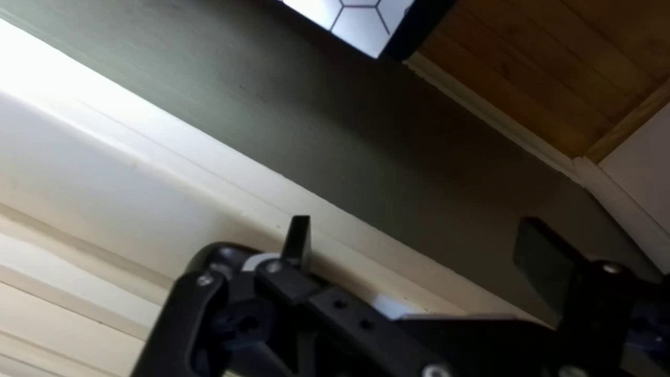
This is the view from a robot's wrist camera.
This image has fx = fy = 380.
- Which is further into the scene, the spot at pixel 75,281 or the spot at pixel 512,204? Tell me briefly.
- The spot at pixel 512,204 is further.
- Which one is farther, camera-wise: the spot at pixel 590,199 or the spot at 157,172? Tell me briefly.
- It would be the spot at pixel 590,199.
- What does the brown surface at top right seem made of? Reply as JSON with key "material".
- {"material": "wood"}
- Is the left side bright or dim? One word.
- Bright
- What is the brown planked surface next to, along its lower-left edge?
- A pale trim strip
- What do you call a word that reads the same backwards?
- A palindrome
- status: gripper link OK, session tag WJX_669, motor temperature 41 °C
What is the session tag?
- The session tag is WJX_669.
